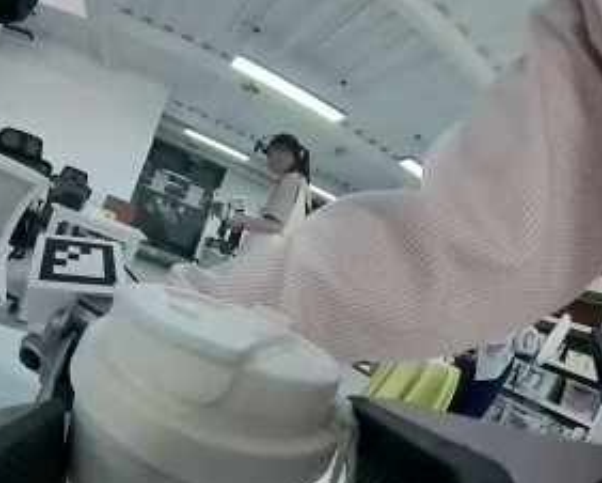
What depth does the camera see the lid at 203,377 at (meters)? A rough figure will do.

0.07 meters

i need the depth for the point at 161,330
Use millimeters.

74 millimeters

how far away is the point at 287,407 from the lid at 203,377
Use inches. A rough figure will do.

1 inch

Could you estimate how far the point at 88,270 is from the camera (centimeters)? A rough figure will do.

18 centimeters

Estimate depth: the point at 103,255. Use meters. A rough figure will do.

0.20 meters

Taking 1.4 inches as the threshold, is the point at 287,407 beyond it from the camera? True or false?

True

